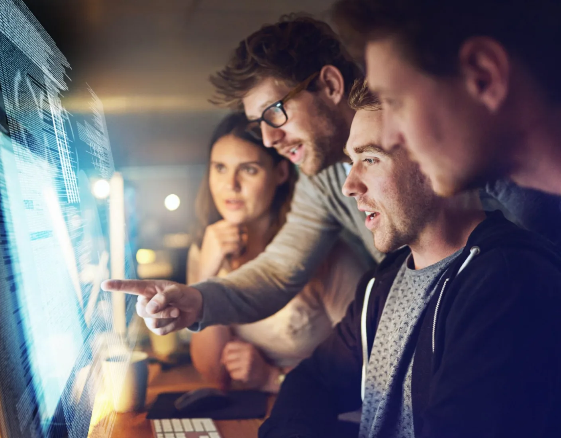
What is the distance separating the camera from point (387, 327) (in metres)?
1.10

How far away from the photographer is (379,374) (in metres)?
1.10

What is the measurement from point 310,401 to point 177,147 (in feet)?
2.28

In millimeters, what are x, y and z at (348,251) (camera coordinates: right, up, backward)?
(179, -84, -1262)

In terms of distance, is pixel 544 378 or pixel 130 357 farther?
pixel 130 357

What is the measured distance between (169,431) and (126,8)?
99cm

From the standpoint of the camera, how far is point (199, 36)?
115 cm

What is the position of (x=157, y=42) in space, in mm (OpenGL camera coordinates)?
(-289, 416, -1132)

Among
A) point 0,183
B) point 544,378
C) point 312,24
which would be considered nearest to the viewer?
point 0,183

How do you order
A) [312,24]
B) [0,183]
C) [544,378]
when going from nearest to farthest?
[0,183]
[544,378]
[312,24]

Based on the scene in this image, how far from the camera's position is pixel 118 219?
1.13 metres

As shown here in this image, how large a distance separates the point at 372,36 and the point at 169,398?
38.6 inches

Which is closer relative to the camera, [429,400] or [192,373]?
[429,400]

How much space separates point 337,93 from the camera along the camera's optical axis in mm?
1130

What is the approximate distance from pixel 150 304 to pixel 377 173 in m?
0.60

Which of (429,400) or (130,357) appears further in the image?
(130,357)

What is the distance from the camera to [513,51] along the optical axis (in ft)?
3.40

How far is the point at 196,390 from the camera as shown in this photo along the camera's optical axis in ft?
3.94

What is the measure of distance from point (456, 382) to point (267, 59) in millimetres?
823

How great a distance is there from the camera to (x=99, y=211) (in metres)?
1.09

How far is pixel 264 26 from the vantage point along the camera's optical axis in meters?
1.15

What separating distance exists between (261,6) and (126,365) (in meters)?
0.91

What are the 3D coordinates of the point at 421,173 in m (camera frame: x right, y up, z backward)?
(0.31, 0.10, -1.05)
